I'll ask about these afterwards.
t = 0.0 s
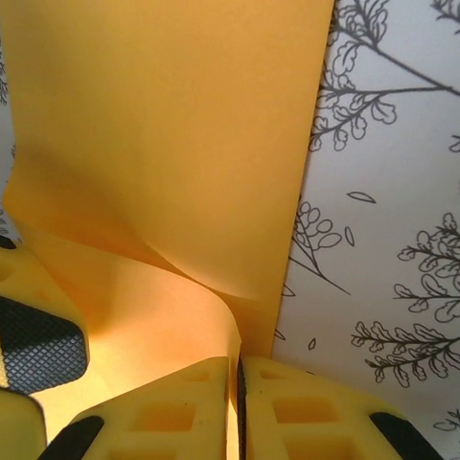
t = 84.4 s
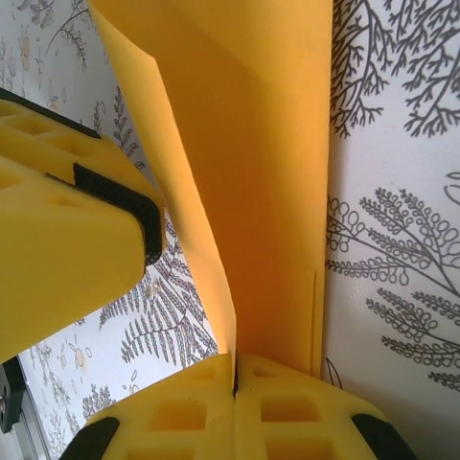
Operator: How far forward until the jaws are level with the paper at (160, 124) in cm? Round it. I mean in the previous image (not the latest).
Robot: 2 centimeters
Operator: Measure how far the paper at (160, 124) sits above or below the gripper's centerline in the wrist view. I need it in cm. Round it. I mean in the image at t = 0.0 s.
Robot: up by 6 centimeters
